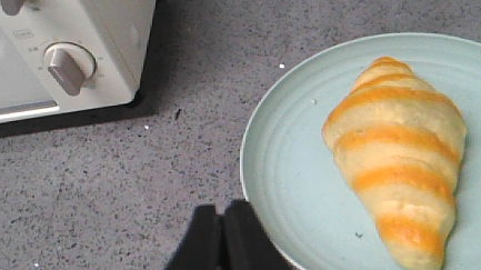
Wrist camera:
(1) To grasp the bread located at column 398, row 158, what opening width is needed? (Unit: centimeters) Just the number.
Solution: 7.9
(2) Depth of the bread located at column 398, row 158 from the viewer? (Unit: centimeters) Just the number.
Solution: 30.9
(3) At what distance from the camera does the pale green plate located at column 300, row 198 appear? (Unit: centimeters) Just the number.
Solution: 35.3
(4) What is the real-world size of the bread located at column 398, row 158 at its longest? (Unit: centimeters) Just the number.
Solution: 11.4
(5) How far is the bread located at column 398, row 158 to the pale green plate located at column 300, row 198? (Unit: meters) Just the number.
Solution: 0.073
